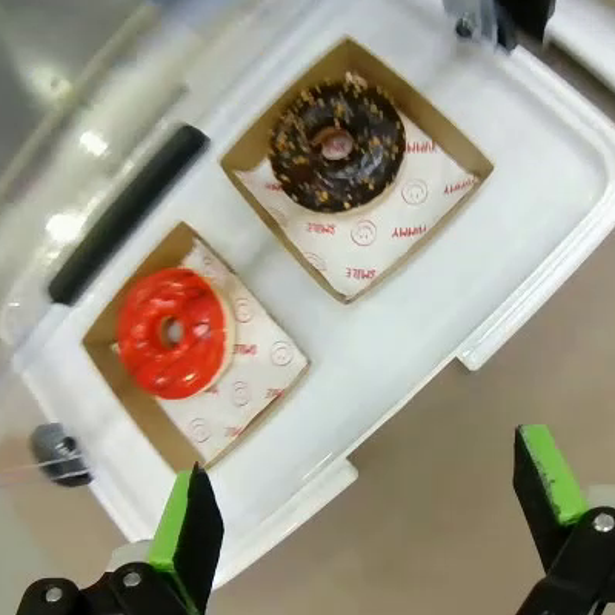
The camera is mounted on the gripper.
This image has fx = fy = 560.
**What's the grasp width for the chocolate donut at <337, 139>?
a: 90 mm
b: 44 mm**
a

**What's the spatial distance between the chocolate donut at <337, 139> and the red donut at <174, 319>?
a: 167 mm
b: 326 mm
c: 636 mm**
a

